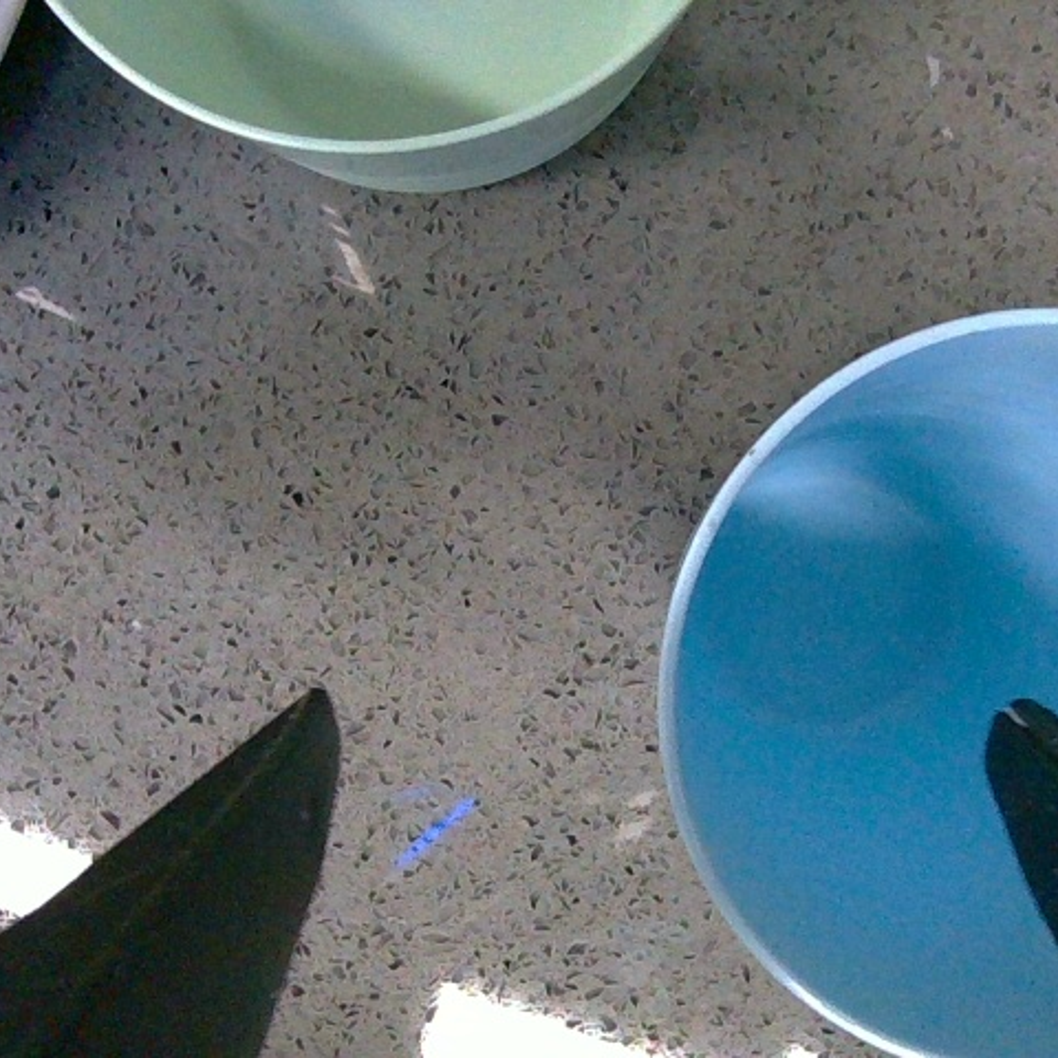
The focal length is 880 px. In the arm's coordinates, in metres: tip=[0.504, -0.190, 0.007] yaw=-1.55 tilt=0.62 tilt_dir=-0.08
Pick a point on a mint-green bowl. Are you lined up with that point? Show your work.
Mint-green bowl: pixel (382, 93)
Spot straight below the gripper: (655, 726)
Gap right in the image ≈ -0.044 m
Gap up in the image ≈ 0.114 m
Image right, in the arm's axes = (cos(yaw), sin(yaw)) = (cos(-1.55), sin(-1.55)) = (0.021, -1.000)
Image up, in the arm's axes = (-sin(yaw), cos(yaw)) = (1.000, 0.021)
Move = gap right × image right + gap up × image up = -0.044 × (0.021, -1.000) + 0.114 × (1.000, 0.021) = (0.113, 0.046) m
New position = tip + move = (0.504, -0.190) + (0.113, 0.046) = (0.617, -0.144) m
Distance to move = √(0.113² + 0.046²) = 0.122 m
Lined up (within 0.02 m)? 0.122 ≥ 0.02, so no
